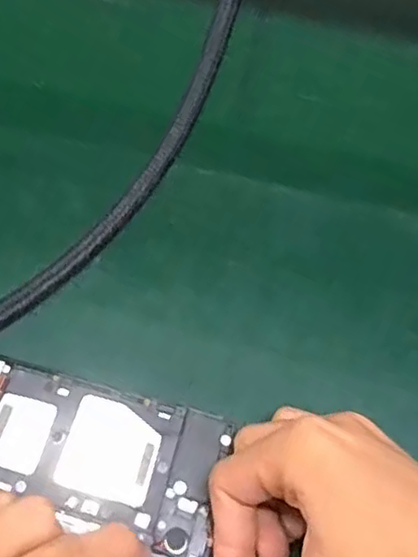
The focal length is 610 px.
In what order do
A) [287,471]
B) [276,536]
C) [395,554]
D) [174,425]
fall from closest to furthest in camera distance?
[395,554] → [287,471] → [276,536] → [174,425]

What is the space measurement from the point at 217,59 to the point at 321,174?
0.25 metres

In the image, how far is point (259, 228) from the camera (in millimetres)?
365

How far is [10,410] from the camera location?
30.0 cm

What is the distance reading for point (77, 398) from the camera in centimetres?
30.5

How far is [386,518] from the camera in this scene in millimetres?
211

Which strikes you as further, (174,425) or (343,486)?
(174,425)

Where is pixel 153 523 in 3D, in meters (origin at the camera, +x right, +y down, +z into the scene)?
(-0.025, 0.109, 0.281)

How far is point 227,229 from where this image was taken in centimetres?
36.4

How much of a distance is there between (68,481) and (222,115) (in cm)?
25.2

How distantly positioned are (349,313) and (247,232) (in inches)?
2.94

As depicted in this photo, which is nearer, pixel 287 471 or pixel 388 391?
pixel 287 471

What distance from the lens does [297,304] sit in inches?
13.73

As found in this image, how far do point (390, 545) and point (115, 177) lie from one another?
0.26 m

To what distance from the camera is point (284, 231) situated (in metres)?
0.36

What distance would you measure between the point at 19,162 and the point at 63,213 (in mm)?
43

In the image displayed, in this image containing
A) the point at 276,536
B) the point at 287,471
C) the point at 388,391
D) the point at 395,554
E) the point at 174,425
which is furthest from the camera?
the point at 388,391

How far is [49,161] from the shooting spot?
0.38 metres

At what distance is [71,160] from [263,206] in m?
0.12

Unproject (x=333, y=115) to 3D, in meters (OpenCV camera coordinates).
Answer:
(0.085, -0.113, 0.415)

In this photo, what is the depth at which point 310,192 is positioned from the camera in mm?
378

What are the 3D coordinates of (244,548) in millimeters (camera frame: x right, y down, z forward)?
(14, 109, 258)

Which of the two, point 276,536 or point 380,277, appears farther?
point 380,277
